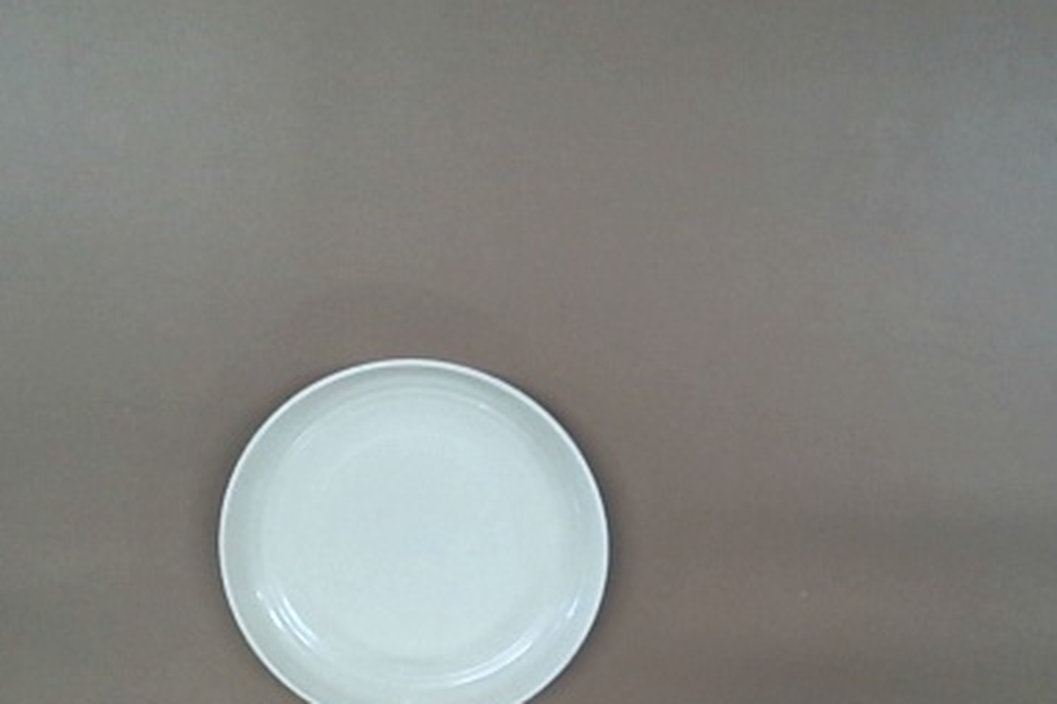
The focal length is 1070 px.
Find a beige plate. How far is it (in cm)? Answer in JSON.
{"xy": [415, 545], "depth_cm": 56.9}
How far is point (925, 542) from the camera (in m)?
0.58
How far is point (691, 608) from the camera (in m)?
0.58
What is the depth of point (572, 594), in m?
0.57
